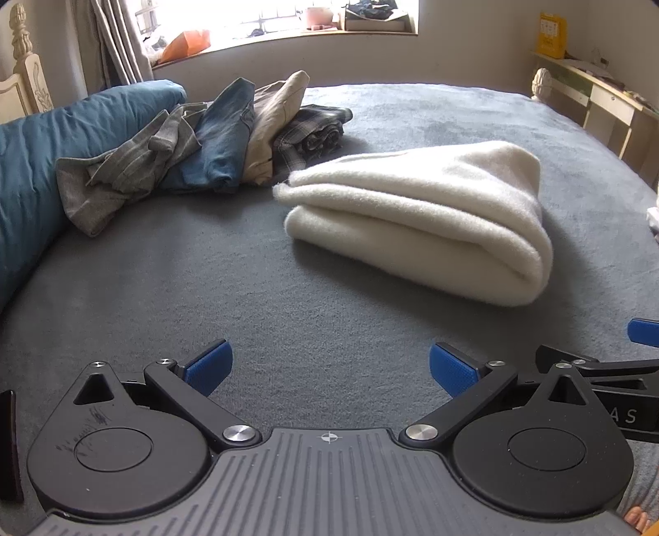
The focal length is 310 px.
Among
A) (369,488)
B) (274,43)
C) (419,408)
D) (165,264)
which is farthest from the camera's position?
(274,43)

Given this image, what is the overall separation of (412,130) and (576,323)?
19.19 inches

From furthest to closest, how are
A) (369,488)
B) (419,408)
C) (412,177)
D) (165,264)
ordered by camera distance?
1. (165,264)
2. (412,177)
3. (419,408)
4. (369,488)

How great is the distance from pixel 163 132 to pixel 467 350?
1.926 feet

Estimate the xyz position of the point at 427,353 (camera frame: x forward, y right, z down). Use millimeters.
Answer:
(264, 87, 75)

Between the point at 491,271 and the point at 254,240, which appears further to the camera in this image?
the point at 254,240

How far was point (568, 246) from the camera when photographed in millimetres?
340

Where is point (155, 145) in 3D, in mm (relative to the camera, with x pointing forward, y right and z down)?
(435, -300, -214)

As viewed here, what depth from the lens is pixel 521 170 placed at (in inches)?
12.78

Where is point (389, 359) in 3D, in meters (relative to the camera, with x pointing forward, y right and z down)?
(0.263, 0.052, 0.078)

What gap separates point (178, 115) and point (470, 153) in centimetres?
53.4

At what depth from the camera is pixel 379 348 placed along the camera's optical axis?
27.0 cm

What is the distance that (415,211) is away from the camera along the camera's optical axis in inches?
11.20

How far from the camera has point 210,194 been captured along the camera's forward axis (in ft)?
1.51

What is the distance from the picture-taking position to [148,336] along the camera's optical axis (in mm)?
289

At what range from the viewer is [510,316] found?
0.28 m

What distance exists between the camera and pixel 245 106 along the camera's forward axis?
1.511ft

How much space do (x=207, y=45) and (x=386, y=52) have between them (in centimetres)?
97.7

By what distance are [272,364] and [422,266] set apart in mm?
170

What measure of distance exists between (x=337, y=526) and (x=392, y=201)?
28.8cm

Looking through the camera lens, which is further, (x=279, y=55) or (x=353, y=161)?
(x=279, y=55)

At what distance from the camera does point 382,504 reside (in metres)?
0.04

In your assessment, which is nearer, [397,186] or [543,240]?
[543,240]
